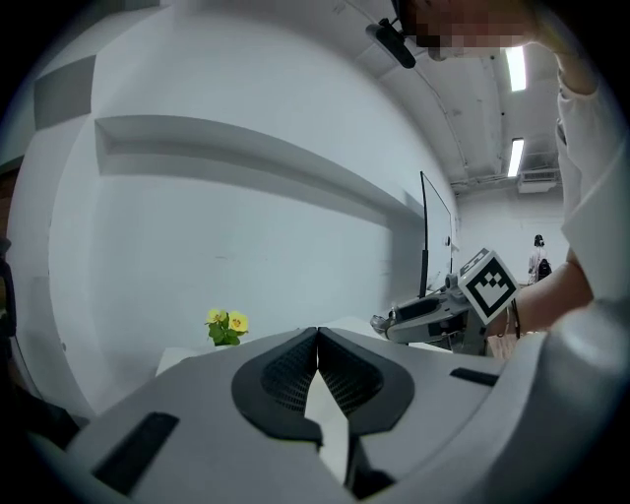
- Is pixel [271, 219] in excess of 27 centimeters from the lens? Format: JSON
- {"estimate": true}
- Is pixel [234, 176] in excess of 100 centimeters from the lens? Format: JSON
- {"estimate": false}
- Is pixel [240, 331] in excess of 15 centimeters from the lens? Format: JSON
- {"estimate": true}
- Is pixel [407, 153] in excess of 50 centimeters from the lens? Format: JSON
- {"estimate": true}
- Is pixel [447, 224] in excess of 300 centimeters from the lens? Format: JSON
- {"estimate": false}
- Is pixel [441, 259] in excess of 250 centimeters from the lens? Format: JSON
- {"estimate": false}
